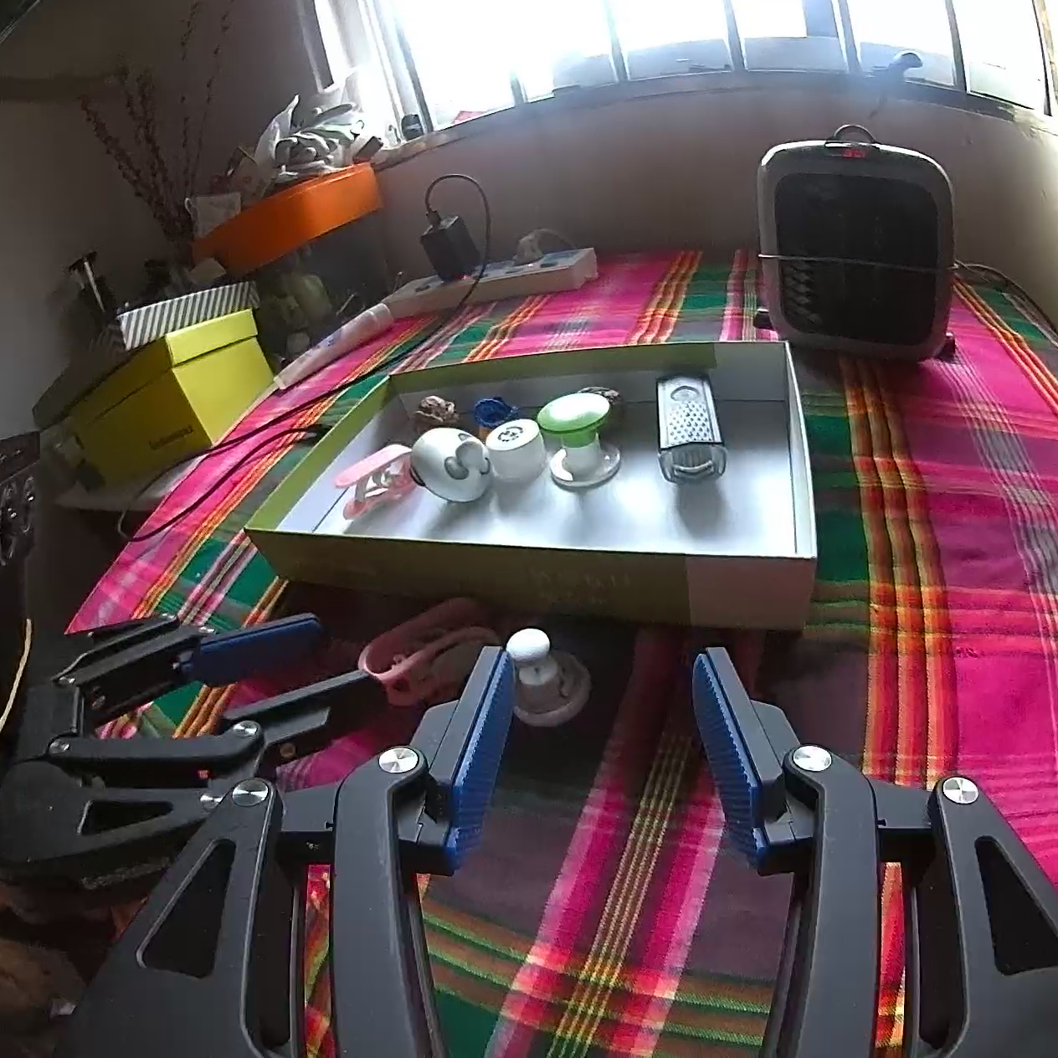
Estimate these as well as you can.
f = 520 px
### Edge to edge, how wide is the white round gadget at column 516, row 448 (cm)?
Approximately 2.6cm

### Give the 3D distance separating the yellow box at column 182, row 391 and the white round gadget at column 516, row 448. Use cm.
Approximately 40.5cm

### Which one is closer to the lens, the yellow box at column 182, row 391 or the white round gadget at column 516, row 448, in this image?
The white round gadget

